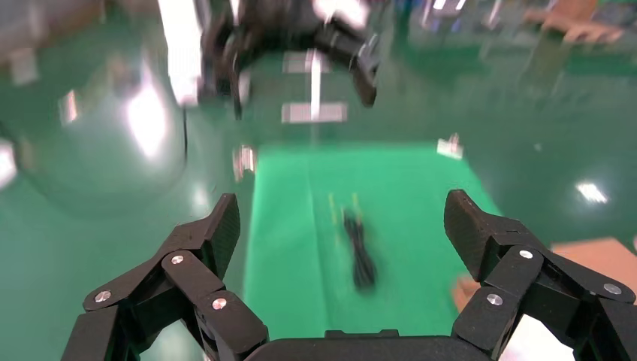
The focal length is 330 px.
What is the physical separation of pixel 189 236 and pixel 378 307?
19.42 inches

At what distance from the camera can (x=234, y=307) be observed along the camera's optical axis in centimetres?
8.0

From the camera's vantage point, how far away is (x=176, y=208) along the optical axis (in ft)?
2.248

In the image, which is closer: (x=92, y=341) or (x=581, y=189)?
(x=92, y=341)

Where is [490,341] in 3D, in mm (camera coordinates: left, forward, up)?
(-35, 68, -33)

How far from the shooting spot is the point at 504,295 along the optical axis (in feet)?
0.267

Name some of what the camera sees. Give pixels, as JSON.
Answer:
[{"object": "cable", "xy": [361, 256]}]

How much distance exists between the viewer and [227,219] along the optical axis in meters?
0.131

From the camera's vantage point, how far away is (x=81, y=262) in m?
0.582

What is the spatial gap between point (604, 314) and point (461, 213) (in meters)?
0.060

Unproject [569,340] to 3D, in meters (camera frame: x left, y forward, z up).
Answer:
(-0.072, 0.094, -0.045)

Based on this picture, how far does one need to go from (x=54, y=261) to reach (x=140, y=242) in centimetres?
14.1

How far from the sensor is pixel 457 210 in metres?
0.139

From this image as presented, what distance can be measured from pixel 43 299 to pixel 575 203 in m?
1.101

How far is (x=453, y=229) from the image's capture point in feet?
0.471

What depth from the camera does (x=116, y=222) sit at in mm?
650

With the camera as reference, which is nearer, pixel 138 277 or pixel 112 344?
pixel 112 344
